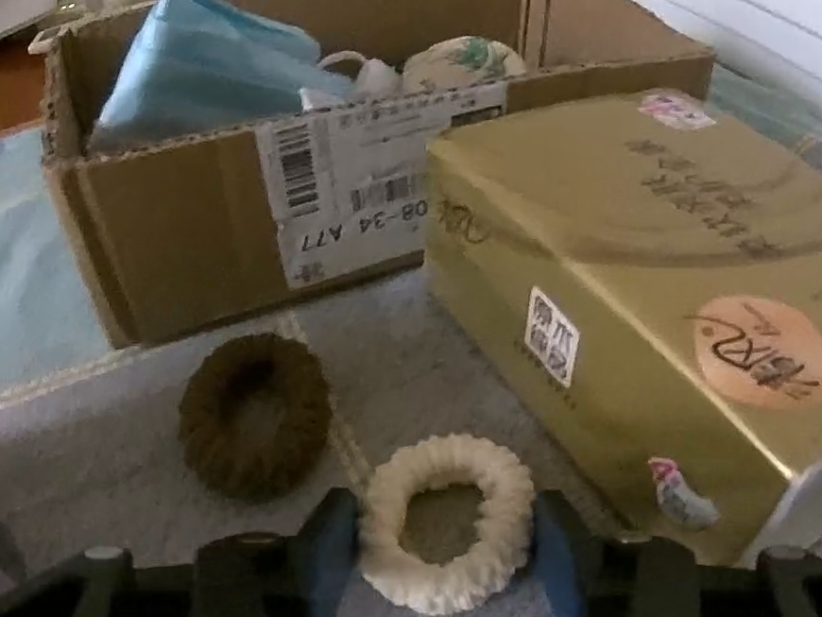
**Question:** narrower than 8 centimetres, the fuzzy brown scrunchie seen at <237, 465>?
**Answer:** yes

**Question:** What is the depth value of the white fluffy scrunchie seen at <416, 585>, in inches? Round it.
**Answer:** 6 inches

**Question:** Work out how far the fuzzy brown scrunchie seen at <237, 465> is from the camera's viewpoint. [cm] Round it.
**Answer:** 17 centimetres

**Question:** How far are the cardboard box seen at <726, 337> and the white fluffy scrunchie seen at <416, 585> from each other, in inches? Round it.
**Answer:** 3 inches

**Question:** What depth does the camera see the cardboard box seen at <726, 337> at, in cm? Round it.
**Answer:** 13 centimetres

